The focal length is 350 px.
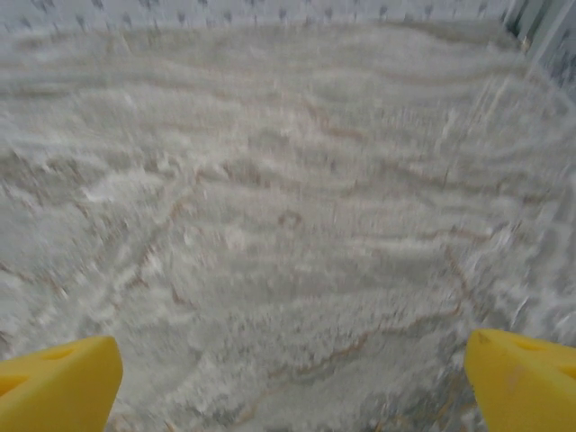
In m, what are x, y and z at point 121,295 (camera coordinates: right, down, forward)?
(-0.094, 0.045, 0.196)

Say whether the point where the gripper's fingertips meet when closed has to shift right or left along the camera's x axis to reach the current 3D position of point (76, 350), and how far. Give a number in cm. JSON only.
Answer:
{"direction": "left", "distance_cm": 5.0}

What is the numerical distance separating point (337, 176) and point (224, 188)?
0.079 meters

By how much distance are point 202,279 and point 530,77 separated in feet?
1.091

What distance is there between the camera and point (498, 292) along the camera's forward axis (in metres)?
0.194

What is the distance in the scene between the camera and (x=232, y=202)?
0.769ft

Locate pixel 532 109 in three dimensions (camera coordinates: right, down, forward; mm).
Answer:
(201, -89, 288)

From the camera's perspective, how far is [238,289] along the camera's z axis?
0.198 m

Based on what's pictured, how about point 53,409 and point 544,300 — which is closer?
point 53,409

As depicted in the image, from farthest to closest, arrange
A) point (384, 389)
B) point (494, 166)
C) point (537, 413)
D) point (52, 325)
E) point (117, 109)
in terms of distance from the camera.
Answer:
1. point (117, 109)
2. point (494, 166)
3. point (52, 325)
4. point (384, 389)
5. point (537, 413)

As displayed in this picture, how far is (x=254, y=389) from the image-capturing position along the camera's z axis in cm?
16.7

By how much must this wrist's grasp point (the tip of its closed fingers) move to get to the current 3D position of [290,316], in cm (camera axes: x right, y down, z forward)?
(0.0, 1.8, 9.5)

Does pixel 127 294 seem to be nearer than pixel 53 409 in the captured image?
No

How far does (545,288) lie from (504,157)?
0.105m

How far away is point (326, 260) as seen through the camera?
0.208m

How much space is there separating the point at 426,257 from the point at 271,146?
13.6cm

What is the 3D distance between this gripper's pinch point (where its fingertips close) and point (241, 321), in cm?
9.9

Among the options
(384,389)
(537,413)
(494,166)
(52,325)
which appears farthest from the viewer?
(494,166)

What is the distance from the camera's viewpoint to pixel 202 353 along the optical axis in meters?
0.178

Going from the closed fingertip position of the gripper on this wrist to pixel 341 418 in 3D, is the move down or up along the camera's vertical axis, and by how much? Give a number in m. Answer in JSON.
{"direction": "down", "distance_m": 0.057}

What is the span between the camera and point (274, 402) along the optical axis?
0.164 metres

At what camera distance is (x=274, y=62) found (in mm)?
336

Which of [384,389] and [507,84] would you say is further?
[507,84]

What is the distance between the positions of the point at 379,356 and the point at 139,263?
0.475 ft

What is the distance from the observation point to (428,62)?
331mm

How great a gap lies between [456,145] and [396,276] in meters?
0.126

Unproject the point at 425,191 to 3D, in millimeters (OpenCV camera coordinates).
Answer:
(92, -17, 238)
